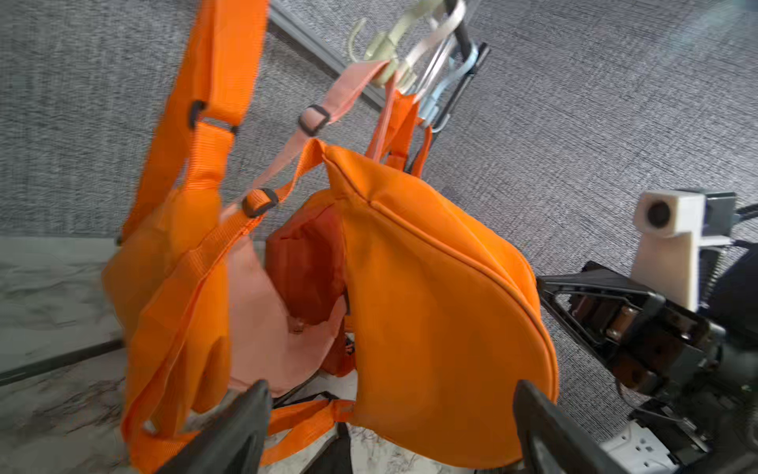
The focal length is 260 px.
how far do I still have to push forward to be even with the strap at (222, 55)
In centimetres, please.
11.7
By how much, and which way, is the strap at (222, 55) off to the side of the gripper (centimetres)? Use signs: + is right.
-9.4
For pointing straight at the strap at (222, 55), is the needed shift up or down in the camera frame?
up
